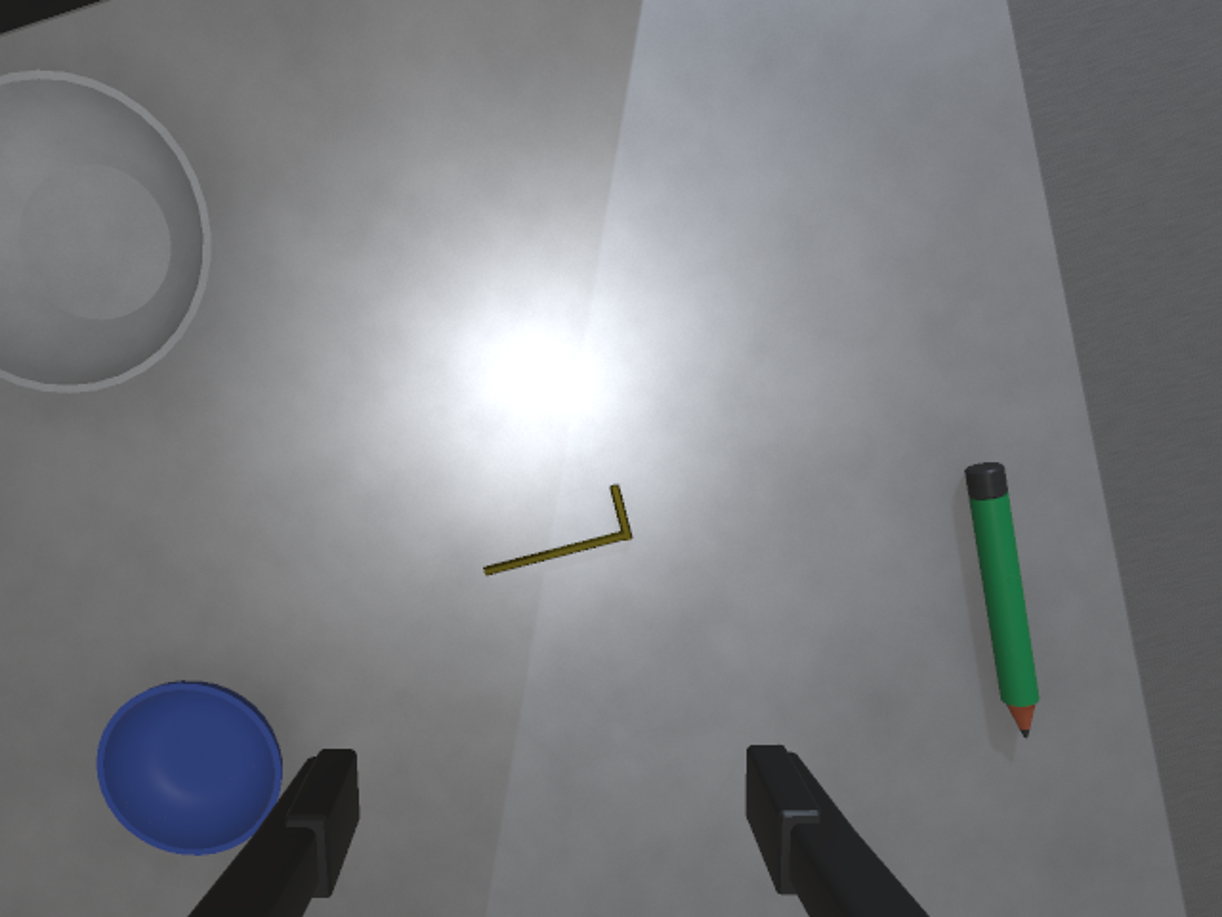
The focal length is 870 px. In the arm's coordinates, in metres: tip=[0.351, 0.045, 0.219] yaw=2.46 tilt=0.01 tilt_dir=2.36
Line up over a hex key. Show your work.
Hex key: at (573, 547)
Going straight down, the gripper lands at: (539, 482)
Error right in the image ≈ 0.014 m
Error up in the image ≈ -0.028 m
Image right, in the arm's axes = (cos(yaw), sin(yaw)) = (cos(2.46), sin(2.46)) = (-0.777, 0.630)
Image up, in the arm's axes = (-sin(yaw), cos(yaw)) = (-0.630, -0.777)
Move = error right × image right + error up × image up = 0.014 × (-0.777, 0.630) + (-0.028) × (-0.630, -0.777) = (0.007, 0.031) m
New position = tip + move = (0.351, 0.045) + (0.007, 0.031) = (0.358, 0.076) m
Distance to move = √(0.007² + 0.031²) = 0.032 m
Lined up already (within 0.02 m)? 0.032 ≥ 0.02, so no
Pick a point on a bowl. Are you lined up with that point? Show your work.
Bowl: at (189, 767)
Going straight down, the gripper lands at: (539, 482)
Error right in the image ≈ -0.163 m
Error up in the image ≈ -0.128 m
Image right, in the arm's axes = (cos(yaw), sin(yaw)) = (cos(2.46), sin(2.46)) = (-0.777, 0.630)
Image up, in the arm's axes = (-sin(yaw), cos(yaw)) = (-0.630, -0.777)
Move = error right × image right + error up × image up = -0.163 × (-0.777, 0.630) + (-0.128) × (-0.630, -0.777) = (0.207, -0.003) m
New position = tip + move = (0.351, 0.045) + (0.207, -0.003) = (0.558, 0.042) m
Distance to move = √(0.207² + (-0.003)²) = 0.207 m
Lined up (within 0.02 m)? 0.207 ≥ 0.02, so no
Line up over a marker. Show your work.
Marker: at (1003, 589)
Going straight down, the gripper lands at: (539, 482)
Error right in the image ≈ 0.196 m
Error up in the image ≈ -0.047 m
Image right, in the arm's axes = (cos(yaw), sin(yaw)) = (cos(2.46), sin(2.46)) = (-0.777, 0.630)
Image up, in the arm's axes = (-sin(yaw), cos(yaw)) = (-0.630, -0.777)
Move = error right × image right + error up × image up = 0.196 × (-0.777, 0.630) + (-0.047) × (-0.630, -0.777) = (-0.123, 0.160) m
New position = tip + move = (0.351, 0.045) + (-0.123, 0.160) = (0.228, 0.205) m
Distance to move = √((-0.123)² + 0.160²) = 0.202 m
Lined up already (within 0.02 m)? 0.202 ≥ 0.02, so no
